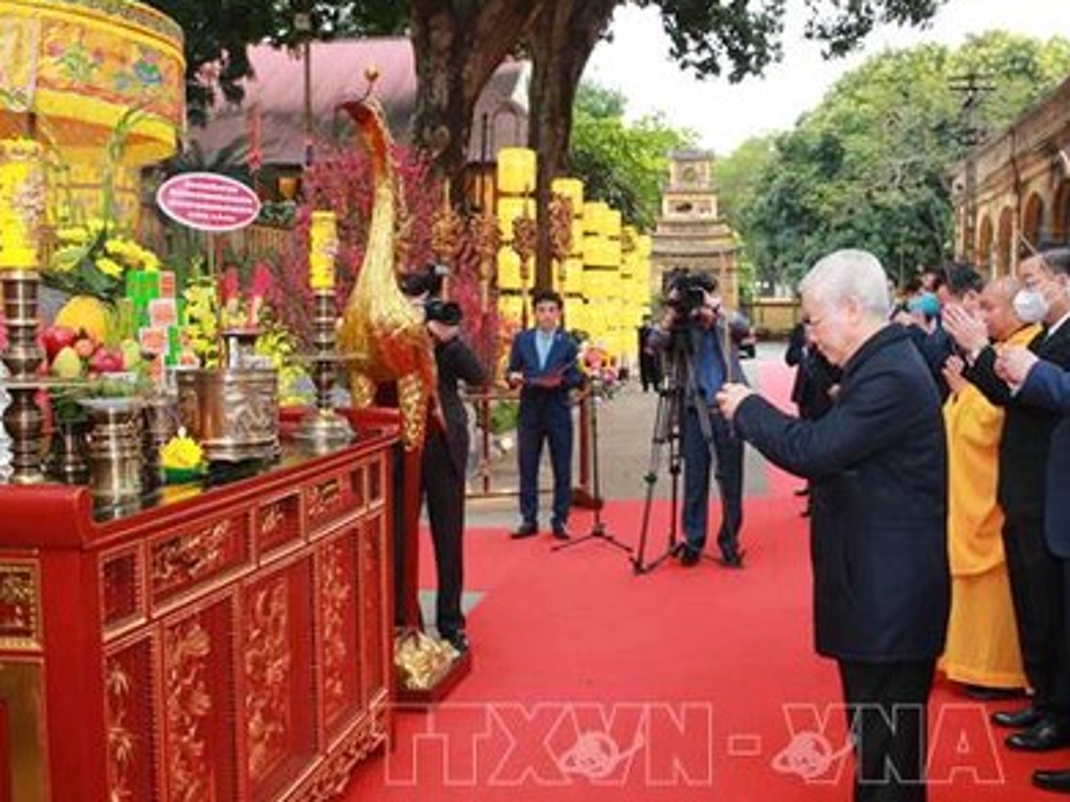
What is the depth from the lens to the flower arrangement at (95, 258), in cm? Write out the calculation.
Opposite edges: (45, 267), (162, 266)
Real size parallel to the image plane: about 24.5 cm
Apparent size = sqrt((162 - 45)^2 + (267 - 266)^2) = 117 px
Focal length: about 1030 px
Depth = focal length * real size / apparent size = 1030 * 24.5 / 117 = 215.7 cm
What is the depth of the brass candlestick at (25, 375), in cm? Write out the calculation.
Opposite edges: (19, 269), (27, 484)
Real size parallel to the image plane: about 35.5 cm
Apparent size = sqrt((27 - 19)^2 + (484 - 269)^2) = 215 px
Depth = focal length * real size / apparent size = 1030 * 35.5 / 215 = 170.1 cm
